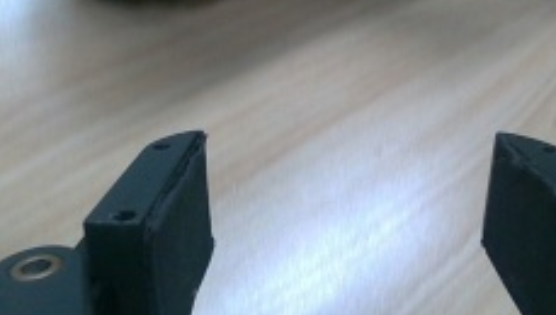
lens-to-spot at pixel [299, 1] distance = 25.4 centimeters
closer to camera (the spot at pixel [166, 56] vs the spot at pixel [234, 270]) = the spot at pixel [234, 270]
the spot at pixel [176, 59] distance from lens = 22.0 centimeters
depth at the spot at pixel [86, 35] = 22.5 centimeters
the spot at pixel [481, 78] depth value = 22.8 centimeters
